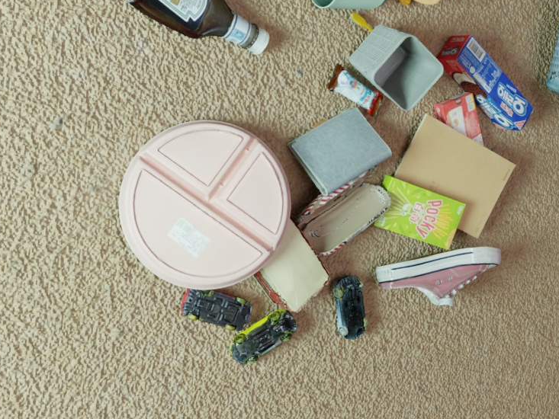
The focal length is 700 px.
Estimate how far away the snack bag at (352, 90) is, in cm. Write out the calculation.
Endpoints: (332, 75), (380, 105)
True span ≈ 8.9 cm
Apparent span = √((380 − 332)² + (105 − 75)²) = 57 px
Depth = focal length × true span / apparent span = 700 × 8.9 / 57 = 109.3 cm
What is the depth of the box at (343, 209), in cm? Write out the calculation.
Endpoints: (307, 242), (382, 187)
True span ≈ 14.3 cm
Apparent span = √((382 − 307)² + (242 − 187)²) = 93 px
Depth = focal length × true span / apparent span = 700 × 14.3 / 93 = 107.6 cm
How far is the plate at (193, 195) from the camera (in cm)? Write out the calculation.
Endpoints: (117, 204), (291, 204)
True span ≈ 23.2 cm
Apparent span = 291 − 117 = 174 px
Depth = focal length × true span / apparent span = 700 × 23.2 / 174 = 93.3 cm
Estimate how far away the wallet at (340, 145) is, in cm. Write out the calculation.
Endpoints: (305, 171), (374, 128)
True span ≈ 12.3 cm
Apparent span = √((374 − 305)² + (171 − 128)²) = 81 px
Depth = focal length × true span / apparent span = 700 × 12.3 / 81 = 106.3 cm
